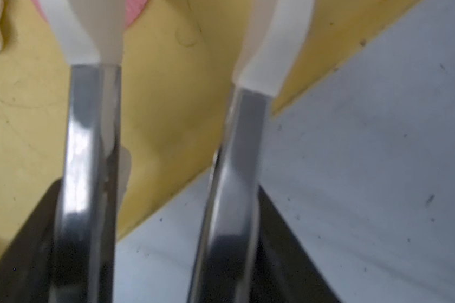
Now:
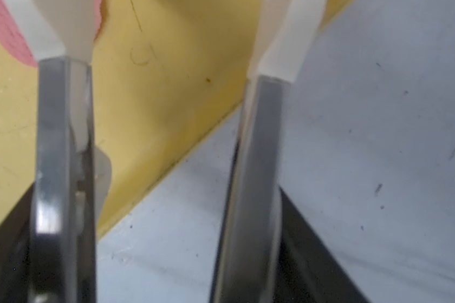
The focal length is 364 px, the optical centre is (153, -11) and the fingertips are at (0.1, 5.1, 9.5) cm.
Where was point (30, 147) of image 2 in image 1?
[58, 129]
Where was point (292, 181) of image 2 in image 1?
[337, 184]
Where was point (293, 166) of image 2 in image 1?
[339, 168]
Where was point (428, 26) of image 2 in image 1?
out of view
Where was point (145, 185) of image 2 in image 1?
[184, 176]
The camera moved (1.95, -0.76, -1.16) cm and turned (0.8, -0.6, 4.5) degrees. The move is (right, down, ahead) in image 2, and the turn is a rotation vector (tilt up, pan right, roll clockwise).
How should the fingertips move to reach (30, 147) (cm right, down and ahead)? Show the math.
In image 1: (58, 129)
Lens distortion: small
With the camera's turn undone = (58, 129) rotated by (-0.8, 0.6, -4.5) degrees = (73, 141)
Disparity in x = 73 - 30 = 43 px
Pixels from centre = 73 - 153 = -80 px
Depth = (focal length * move right - pixels from centre * move ahead) / disparity = (364 * 1.95 - (-80) * (-1.16)) / 43 = (709.8 - 92.8) / 43 = 617 / 43 = 14.3 cm
Right of the camera ≈ -4.9 cm
Down from the camera ≈ 5.8 cm
Offset = (right, down, depth) - fingertips = (-4.9, 5.8, 14.3) - (0.1, 5.1, 9.5) = (-5.0, 0.7, 4.8) cm
Between the fingers? no
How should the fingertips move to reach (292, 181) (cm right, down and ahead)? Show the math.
In image 1: (337, 184)
Lens distortion: small
With the camera's turn undone = (337, 184) rotated by (-0.8, 0.6, -4.5) degrees = (358, 176)
Disparity in x = 358 - 292 = 66 px
Pixels from centre = 358 - 153 = 205 px
Depth = (focal length * move right - pixels from centre * move ahead) / disparity = (364 * 1.95 - 205 * (-1.16)) / 66 = (709.8 - (-237.8)) / 66 = 947.6 / 66 = 14.4 cm
Right of the camera ≈ 5.5 cm
Down from the camera ≈ 7.1 cm
Offset = (right, down, depth) - fingertips = (5.5, 7.1, 14.4) - (0.1, 5.1, 9.5) = (5.4, 2.0, 4.9) cm
Between the fingers? no
